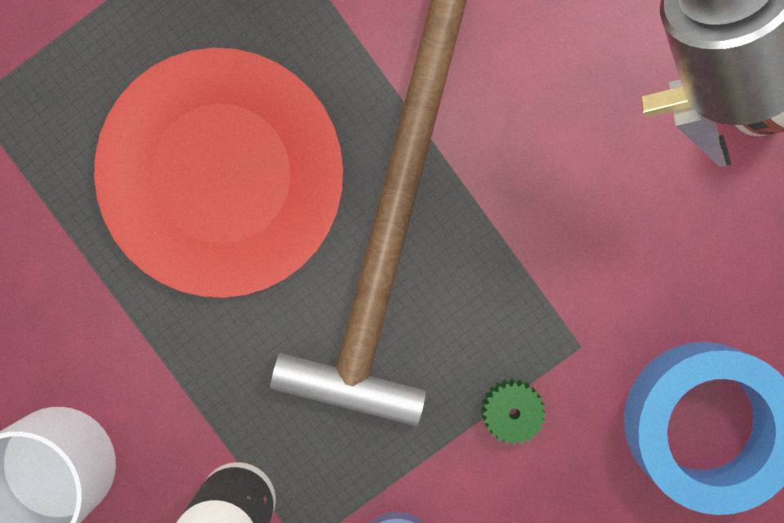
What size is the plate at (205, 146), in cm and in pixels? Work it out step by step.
Physical span: about 17.8 cm
Edge pixels: (163, 62), (274, 284)
Span in pixels = sqrt((274 - 163)^2 + (284 - 62)^2) = 248 px
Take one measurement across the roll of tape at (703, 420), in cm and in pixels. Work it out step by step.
Physical span: about 12.0 cm
Edge pixels: (703, 341), (703, 512)
Span in pixels = 512 - 341 = 171 px
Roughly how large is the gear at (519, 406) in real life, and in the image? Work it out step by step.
Physical span: about 4.4 cm
Edge pixels: (489, 429), (538, 393)
Span in pixels = sqrt((538 - 489)^2 + (429 - 393)^2) = 61 px
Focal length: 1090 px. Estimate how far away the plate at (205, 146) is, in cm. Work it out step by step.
Distance = focal length * physical span / span in pixels = 1090 * 17.8 / 248 = 78.2 cm
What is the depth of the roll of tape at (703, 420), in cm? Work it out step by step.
Distance = focal length * physical span / span in pixels = 1090 * 12.0 / 171 = 76.5 cm
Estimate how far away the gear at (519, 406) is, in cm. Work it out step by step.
Distance = focal length * physical span / span in pixels = 1090 * 4.4 / 61 = 78.6 cm
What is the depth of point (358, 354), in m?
0.783
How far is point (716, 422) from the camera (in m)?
0.811
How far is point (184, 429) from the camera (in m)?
0.811
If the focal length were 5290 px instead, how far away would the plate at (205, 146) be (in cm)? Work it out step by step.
Distance = focal length * physical span / span in pixels = 5290 * 17.8 / 248 = 379.7 cm
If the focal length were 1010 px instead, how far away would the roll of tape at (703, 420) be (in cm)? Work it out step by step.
Distance = focal length * physical span / span in pixels = 1010 * 12.0 / 171 = 70.9 cm
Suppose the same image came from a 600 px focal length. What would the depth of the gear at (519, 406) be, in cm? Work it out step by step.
Distance = focal length * physical span / span in pixels = 600 * 4.4 / 61 = 43.3 cm
